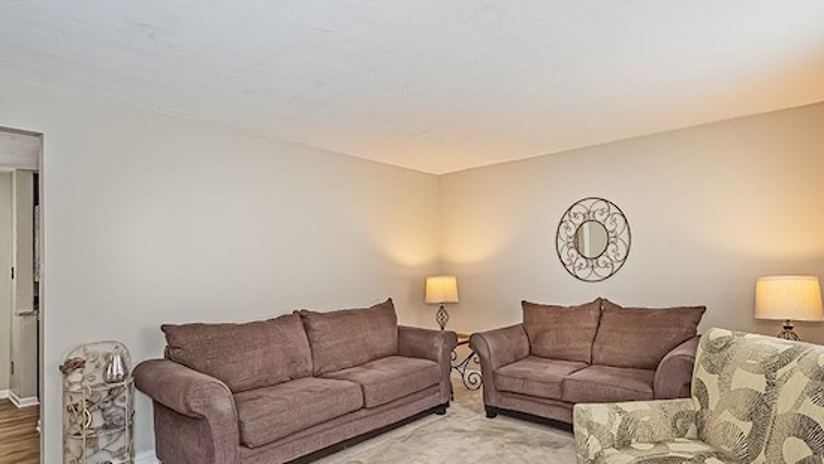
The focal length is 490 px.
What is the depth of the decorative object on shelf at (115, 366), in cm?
298.2
